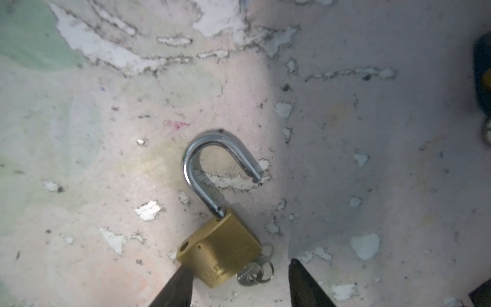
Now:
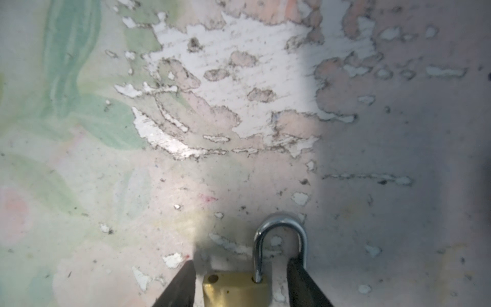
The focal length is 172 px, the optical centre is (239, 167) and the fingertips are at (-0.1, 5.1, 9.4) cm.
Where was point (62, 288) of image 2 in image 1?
[12, 275]
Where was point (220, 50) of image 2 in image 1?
out of view
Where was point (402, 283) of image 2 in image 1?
[389, 189]
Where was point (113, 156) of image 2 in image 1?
[38, 82]
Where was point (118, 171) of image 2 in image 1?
[51, 103]
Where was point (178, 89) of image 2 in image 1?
out of view
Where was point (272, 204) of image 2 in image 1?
[254, 120]
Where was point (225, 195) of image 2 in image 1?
[197, 118]
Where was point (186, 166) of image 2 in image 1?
[142, 84]
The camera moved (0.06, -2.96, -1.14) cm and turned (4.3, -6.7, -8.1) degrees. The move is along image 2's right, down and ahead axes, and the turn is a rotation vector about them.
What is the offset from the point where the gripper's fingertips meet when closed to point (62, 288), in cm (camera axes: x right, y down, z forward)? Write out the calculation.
Same point in image 1: (12, 275)
Lens distortion: small
Corrected for the turn = (12, 275) rotated by (-4.3, 6.7, 8.1) degrees = (41, 248)
Disparity in y = 248 - 288 = -40 px
Pixels from centre = 248 - 167 = 81 px
Depth = (focal length * move down - pixels from centre * move ahead) / disparity = (172 * (-2.96) - 81 * (-1.14)) / (-40) = (-509.12 - (-92.34)) / (-40) = -416.78 / (-40) = 10.4 cm
Right of the camera: about -10.8 cm
Down from the camera: about 6.8 cm
Offset = (right, down, depth) - fingertips = (-10.8, 6.8, 10.4) - (-0.1, 5.1, 9.4) = (-10.7, 1.7, 1.0) cm
Between the fingers? no
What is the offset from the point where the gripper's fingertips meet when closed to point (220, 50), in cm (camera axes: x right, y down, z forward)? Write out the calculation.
Same point in image 1: out of view, so can't triangulate
Depth: about 7.5 cm
Right of the camera: about -0.8 cm
Down from the camera: about -4.8 cm
Offset = (right, down, depth) - fingertips = (-0.8, -4.8, 7.5) - (-0.1, 5.1, 9.4) = (-0.7, -9.9, -1.9) cm
Between the fingers? no
